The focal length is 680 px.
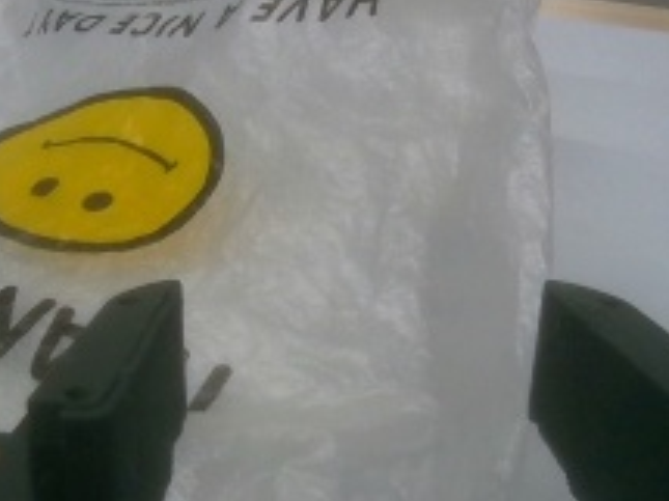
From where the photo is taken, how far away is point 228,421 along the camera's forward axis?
0.640ft

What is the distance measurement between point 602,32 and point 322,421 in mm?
312

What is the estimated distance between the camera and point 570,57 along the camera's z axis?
1.234ft

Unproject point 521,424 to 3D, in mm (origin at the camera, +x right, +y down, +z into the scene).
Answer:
(54, 51, 196)

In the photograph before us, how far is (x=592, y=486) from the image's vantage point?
0.284 feet

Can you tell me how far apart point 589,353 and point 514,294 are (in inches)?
5.37

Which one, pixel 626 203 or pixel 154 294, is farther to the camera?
pixel 626 203

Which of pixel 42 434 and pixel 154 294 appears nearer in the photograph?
pixel 42 434

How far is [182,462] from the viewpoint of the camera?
18.5cm

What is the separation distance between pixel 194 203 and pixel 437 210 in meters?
0.093

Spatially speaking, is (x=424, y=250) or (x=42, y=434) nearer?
(x=42, y=434)

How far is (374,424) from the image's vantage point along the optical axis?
0.196 m

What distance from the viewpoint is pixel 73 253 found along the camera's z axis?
0.248 metres

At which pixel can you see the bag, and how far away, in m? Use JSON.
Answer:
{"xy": [157, 222], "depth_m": 0.258}

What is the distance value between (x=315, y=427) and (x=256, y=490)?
2.6cm

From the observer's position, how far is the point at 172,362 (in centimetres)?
9.3

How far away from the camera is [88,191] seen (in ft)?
0.892

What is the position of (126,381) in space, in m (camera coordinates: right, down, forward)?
(-0.023, 0.015, 0.074)
